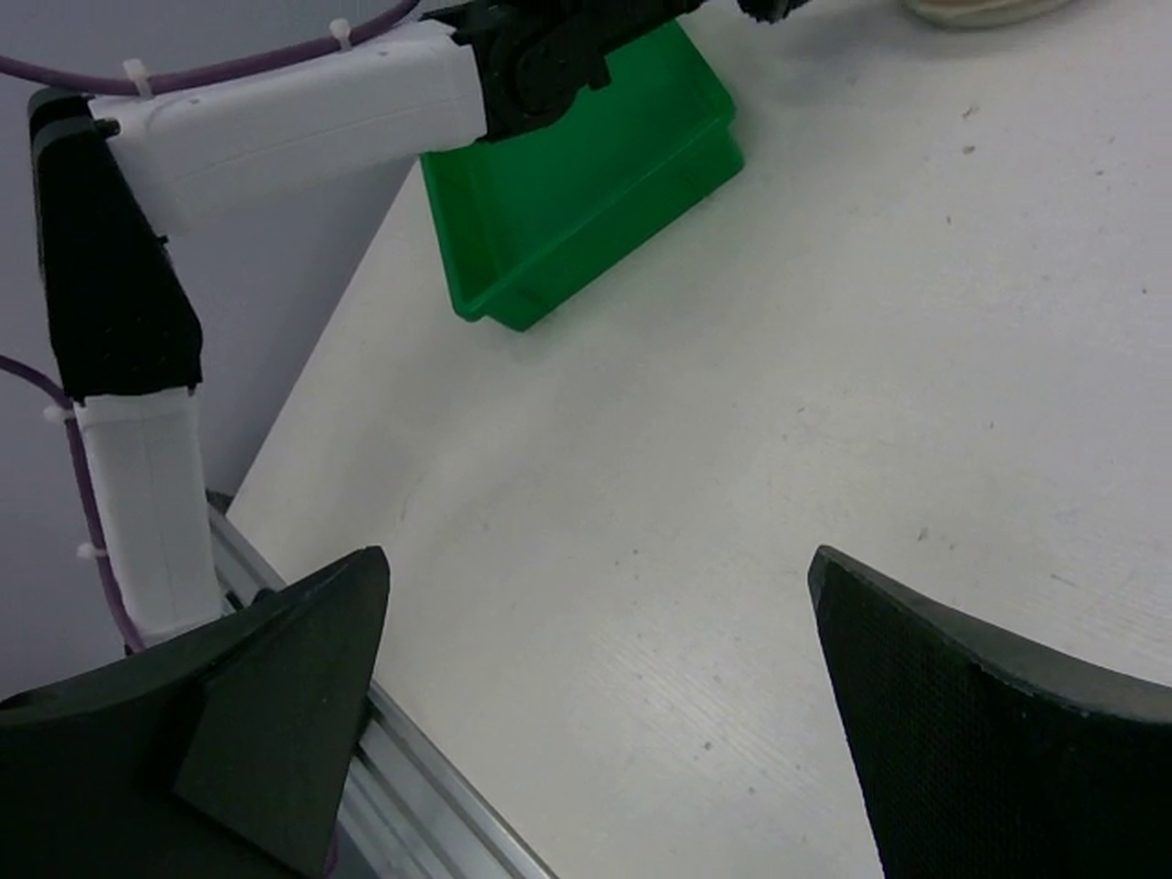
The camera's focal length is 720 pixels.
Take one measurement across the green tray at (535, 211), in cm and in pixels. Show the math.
Real span: about 24.5 cm
Edges: (443, 260), (730, 103)
Span in the image = sqrt((730 - 443)^2 + (260 - 103)^2) = 327 px
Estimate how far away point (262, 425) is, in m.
0.81
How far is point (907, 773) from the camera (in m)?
0.10
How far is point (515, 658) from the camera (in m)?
0.49
